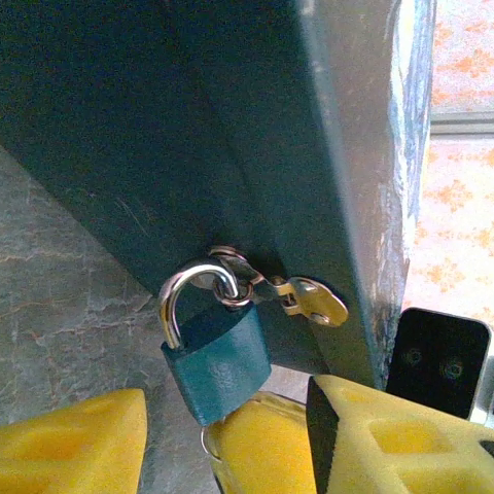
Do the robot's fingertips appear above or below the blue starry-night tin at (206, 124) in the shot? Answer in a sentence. The robot's fingertips appear below the blue starry-night tin at (206, 124) in the shot.
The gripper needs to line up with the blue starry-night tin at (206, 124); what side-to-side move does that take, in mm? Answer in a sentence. Measured sideways from the fingers, the position of the blue starry-night tin at (206, 124) is 3mm to the left.
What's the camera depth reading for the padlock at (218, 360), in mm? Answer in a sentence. The image puts the padlock at (218, 360) at a depth of 91mm.
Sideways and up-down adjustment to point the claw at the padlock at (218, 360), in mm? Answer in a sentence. Lining the jaws up with the padlock at (218, 360) requires a translation of 2mm to the left and 9mm up.
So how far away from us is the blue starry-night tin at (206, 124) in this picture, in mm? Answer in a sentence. From the lens, the blue starry-night tin at (206, 124) is about 60mm away.
